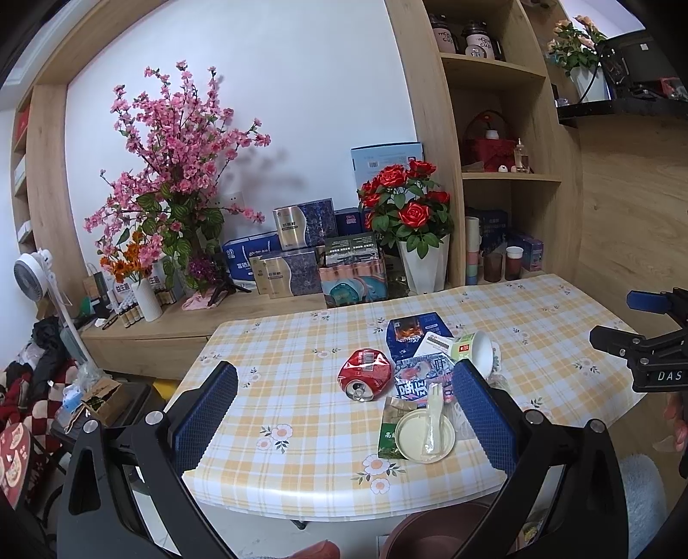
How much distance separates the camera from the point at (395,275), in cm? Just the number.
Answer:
100.3
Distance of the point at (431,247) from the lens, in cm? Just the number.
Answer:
74.0
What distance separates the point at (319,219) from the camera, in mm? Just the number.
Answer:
912
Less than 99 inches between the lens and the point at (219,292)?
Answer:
Yes
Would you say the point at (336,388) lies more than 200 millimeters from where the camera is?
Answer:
Yes
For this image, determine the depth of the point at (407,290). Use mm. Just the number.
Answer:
870
